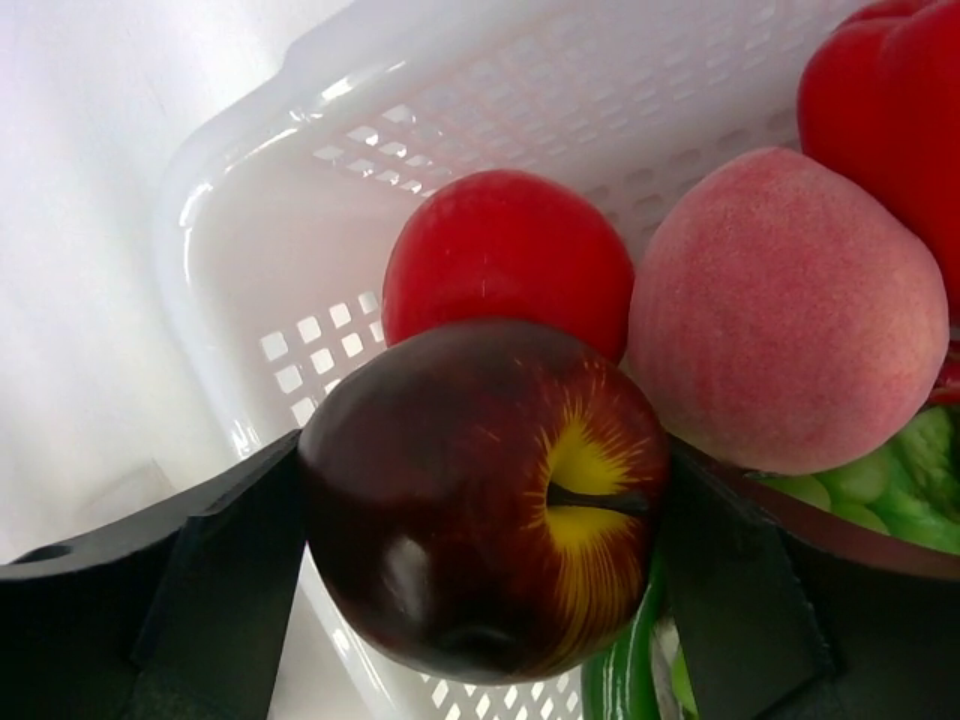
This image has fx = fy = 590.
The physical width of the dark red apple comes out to 3 inches.
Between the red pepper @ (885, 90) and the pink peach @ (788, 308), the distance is 2 inches.
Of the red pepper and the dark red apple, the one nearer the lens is the dark red apple.
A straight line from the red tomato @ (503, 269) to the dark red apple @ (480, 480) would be 3 inches long.
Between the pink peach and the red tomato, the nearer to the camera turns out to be the pink peach.
